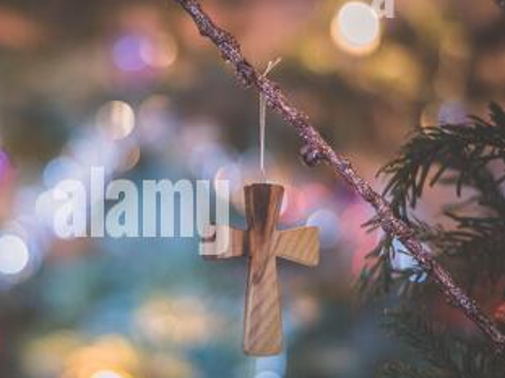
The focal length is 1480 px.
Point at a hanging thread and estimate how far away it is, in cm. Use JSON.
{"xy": [262, 133], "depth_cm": 43.9}
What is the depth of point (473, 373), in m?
0.44
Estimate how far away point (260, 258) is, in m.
0.43
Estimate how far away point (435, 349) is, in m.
0.45
